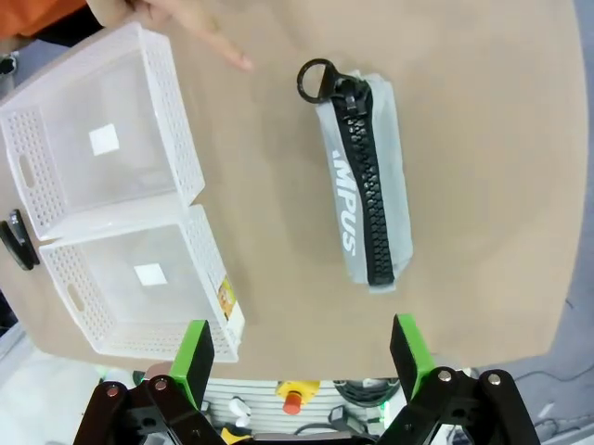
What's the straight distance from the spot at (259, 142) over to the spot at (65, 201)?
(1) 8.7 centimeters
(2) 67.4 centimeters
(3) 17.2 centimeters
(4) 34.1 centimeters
4
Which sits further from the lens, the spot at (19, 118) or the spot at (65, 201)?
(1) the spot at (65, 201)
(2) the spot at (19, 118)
1
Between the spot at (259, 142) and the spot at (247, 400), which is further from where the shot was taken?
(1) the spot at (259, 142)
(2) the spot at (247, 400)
2
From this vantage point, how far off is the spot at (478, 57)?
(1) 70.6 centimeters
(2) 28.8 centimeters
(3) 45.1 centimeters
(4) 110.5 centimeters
2
